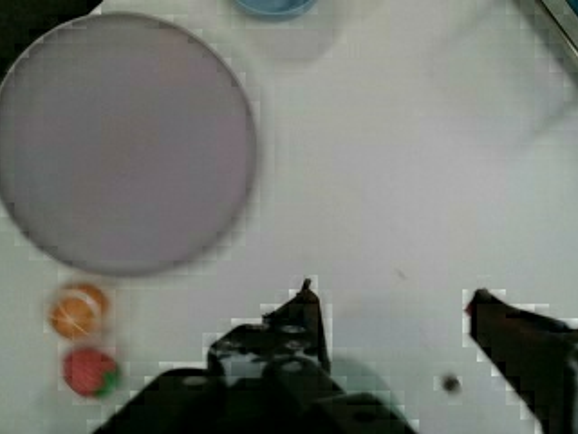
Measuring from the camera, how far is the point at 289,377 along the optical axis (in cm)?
10.5

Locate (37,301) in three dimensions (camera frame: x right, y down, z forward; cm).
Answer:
(-24.5, 8.2, 54.6)

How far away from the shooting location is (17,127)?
1.753 ft

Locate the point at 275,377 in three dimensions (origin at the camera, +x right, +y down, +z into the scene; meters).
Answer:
(-0.003, 0.030, 0.106)

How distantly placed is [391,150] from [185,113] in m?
0.21

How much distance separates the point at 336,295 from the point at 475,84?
0.824 feet

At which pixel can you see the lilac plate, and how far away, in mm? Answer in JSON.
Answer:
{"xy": [123, 141], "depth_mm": 537}

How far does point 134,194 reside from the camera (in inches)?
21.25

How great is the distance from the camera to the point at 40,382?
54.6cm

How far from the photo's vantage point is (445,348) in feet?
1.79

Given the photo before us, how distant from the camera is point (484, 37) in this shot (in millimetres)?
555

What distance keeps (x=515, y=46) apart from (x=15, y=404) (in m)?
0.60

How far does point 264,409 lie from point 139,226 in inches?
18.28

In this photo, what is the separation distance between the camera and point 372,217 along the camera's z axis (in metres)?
0.55

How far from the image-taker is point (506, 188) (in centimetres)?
55.1
